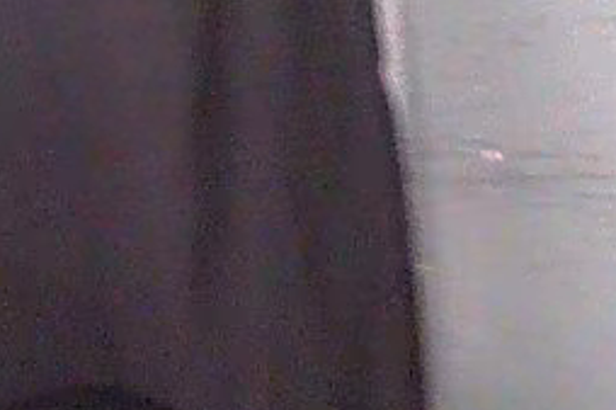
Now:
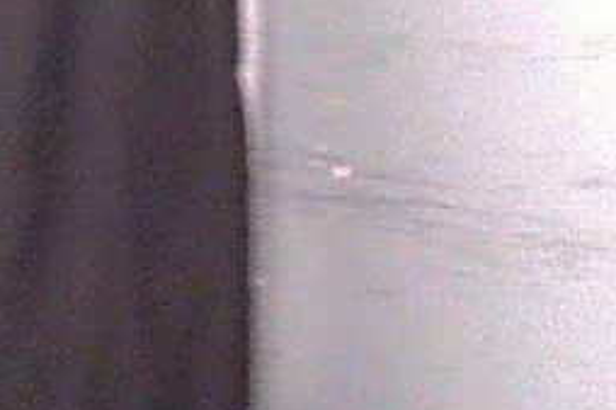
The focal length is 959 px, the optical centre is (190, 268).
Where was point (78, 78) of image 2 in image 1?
[232, 95]
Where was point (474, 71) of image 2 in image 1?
[614, 42]
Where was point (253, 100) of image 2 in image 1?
[400, 97]
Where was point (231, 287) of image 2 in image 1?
[395, 274]
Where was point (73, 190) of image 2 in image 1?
[238, 198]
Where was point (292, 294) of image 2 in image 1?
[454, 275]
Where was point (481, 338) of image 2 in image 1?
out of view
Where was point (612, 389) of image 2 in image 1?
out of view
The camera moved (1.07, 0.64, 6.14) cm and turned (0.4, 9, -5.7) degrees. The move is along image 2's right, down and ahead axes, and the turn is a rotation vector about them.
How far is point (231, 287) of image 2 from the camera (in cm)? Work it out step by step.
Same point in image 1: (395, 274)
Lens distortion: small
With the camera's turn undone = (395, 274) rotated by (-0.4, -9, 5.7) degrees = (240, 293)
Parallax in x = 240 − 231 = 9 px, too small to triangulate
Depth by eye ≈ 85.2 cm
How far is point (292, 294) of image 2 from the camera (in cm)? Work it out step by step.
Same point in image 1: (454, 275)
Lens distortion: small
With the camera's turn undone = (454, 275) rotated by (-0.4, -9, 5.7) degrees = (295, 299)
Parallax in y = 299 − 294 = 5 px, too small to triangulate
Depth by eye ≈ 86.8 cm
